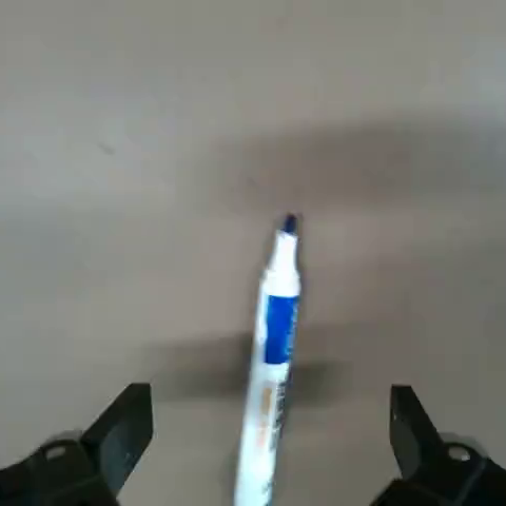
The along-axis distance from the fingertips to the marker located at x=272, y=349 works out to 1.0 cm.
